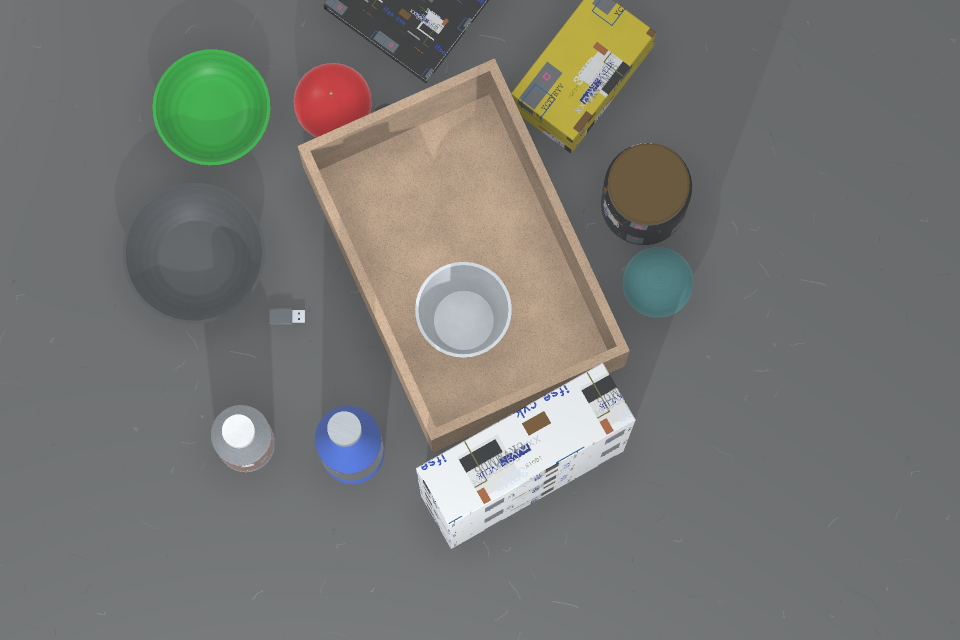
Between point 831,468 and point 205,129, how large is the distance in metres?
0.677

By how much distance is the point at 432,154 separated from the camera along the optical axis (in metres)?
3.705

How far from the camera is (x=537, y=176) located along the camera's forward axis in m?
3.596

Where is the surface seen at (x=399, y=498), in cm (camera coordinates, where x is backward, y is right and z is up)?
(-366.6, -7.6, -16.9)

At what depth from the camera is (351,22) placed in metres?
3.706

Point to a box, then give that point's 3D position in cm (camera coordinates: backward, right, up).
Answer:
[582, 70], at (-364.4, 9.6, 23.4)

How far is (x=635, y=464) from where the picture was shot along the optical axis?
3670 mm

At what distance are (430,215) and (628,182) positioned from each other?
0.219m

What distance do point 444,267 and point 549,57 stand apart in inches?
8.81

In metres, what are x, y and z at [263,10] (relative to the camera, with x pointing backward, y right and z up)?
(-3.726, -0.208, 0.297)

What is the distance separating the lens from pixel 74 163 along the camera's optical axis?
3.707 meters

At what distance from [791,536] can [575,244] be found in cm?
35.3

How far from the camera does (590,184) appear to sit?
370.4 centimetres

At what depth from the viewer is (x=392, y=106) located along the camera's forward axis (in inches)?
141.43

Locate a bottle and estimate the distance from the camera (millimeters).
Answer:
(243, 438), 3553 millimeters

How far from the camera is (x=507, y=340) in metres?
3.682
